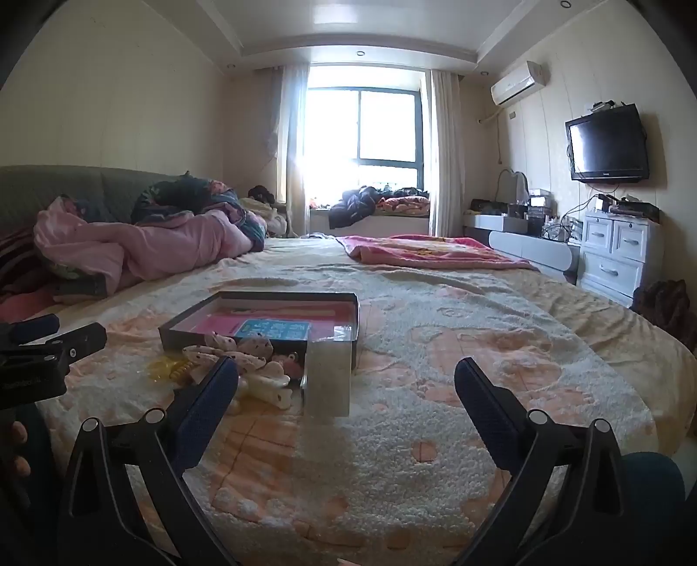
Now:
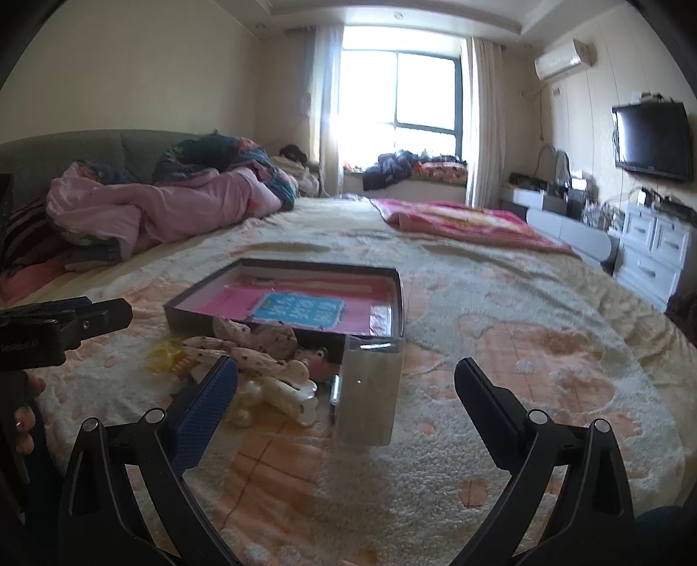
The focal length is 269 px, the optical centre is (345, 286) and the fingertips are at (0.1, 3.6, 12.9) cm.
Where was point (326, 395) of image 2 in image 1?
[298, 387]
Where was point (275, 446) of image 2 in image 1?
[259, 424]
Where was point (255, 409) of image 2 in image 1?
[243, 400]
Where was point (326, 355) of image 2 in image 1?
[296, 358]
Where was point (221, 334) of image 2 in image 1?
[212, 345]
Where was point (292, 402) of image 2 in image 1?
[271, 390]
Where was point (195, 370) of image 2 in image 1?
[194, 371]
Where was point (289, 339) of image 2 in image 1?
[267, 346]
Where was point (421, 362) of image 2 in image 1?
[377, 363]
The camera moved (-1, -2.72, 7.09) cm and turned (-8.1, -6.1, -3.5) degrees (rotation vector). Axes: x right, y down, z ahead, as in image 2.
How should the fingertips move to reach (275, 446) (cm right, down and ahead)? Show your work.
Match in image 1: (259, 424)
Lens distortion: too large to triangulate
Depth by eye ≈ 16.7 cm
Right of the camera ≈ -5.2 cm
Down from the camera ≈ 11.8 cm
From the fingertips = (right, down, depth) − fingertips = (-5.2, 11.8, 16.7) − (0.1, 3.6, 12.9) = (-5.3, 8.2, 3.8) cm
If I closed now, would that point be between the fingertips? no
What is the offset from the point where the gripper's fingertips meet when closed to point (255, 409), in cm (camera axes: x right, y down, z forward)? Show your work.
Match in image 1: (243, 400)
Lens distortion: large, but it mostly cancels out here
Corrected for the turn = (243, 400) rotated by (8.1, 6.1, 3.5) degrees = (273, 349)
Shift in y = 349 − 409 = -60 px
Pixels from centre = 349 − 286 = 63 px
Depth = (focal length × move down − pixels from centre × move ahead) / shift = (269 × (-2.72) − 63 × 7.09) / (-60) = (-731.68 − 446.67) / (-60) = -1178.35 / (-60) = 19.6 cm
Right of the camera ≈ -7.4 cm
Down from the camera ≈ 10.1 cm
From the fingertips = (right, down, depth) − fingertips = (-7.4, 10.1, 19.6) − (0.1, 3.6, 12.9) = (-7.5, 6.5, 6.7) cm
If I closed now, would that point be between the fingertips? no
